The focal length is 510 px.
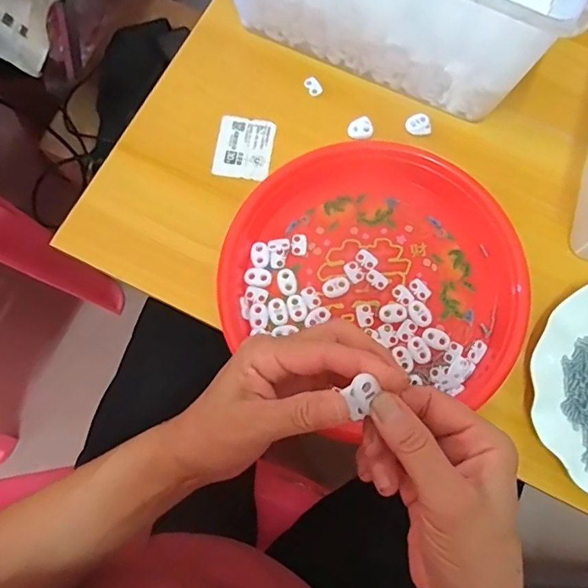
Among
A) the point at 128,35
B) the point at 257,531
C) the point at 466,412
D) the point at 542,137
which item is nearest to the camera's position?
the point at 466,412

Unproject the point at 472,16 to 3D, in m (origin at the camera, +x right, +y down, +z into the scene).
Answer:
(0.134, -0.206, 0.377)

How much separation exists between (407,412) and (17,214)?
2.070 feet

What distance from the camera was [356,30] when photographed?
16.65 inches

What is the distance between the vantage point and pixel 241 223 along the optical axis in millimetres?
413

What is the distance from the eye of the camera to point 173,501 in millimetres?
314

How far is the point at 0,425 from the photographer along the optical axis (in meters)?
0.966

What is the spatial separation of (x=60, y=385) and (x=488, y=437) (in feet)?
2.712

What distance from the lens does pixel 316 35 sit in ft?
1.455

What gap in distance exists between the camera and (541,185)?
0.446 meters

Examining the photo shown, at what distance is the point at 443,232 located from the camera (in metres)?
0.432

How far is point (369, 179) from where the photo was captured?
43.9 centimetres

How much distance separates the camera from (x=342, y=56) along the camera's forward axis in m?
0.456

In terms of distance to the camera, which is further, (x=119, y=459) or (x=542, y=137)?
(x=542, y=137)

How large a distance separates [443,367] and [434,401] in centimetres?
14.2

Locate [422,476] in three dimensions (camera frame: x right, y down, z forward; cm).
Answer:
(6.1, 8.6, 23.2)

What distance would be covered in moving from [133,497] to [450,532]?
0.185 metres

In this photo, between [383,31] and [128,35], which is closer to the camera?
[383,31]

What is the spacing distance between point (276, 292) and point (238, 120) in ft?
0.541

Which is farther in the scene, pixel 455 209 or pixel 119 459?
pixel 455 209

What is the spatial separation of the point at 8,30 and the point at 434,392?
21.37 inches

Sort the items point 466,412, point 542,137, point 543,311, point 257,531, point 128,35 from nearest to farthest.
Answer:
point 466,412, point 543,311, point 542,137, point 257,531, point 128,35

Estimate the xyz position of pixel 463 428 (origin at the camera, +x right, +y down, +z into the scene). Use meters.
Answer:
(0.088, 0.069, 0.254)
